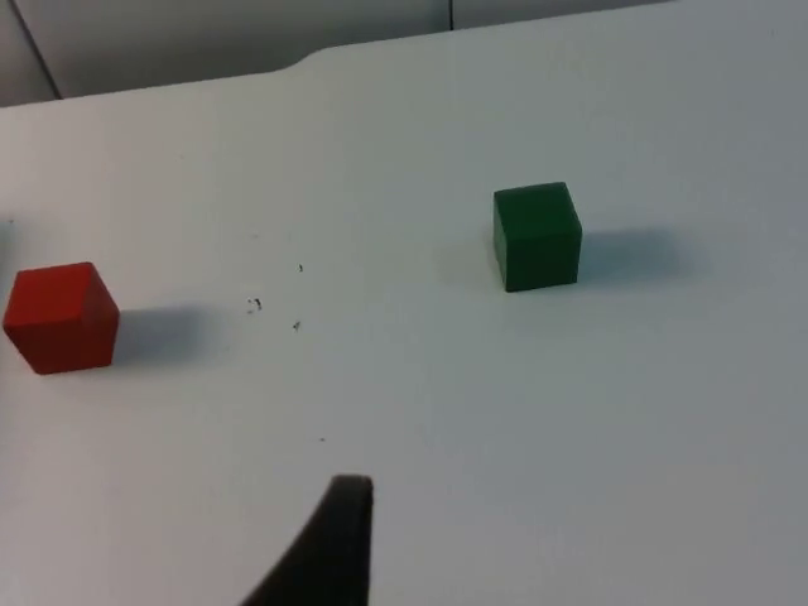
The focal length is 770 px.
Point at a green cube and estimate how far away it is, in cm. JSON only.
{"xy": [537, 236], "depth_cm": 48.8}
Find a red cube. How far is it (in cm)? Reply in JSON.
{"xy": [62, 317], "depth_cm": 47.8}
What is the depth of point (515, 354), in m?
0.489
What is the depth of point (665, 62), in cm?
68.1
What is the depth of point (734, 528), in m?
0.402
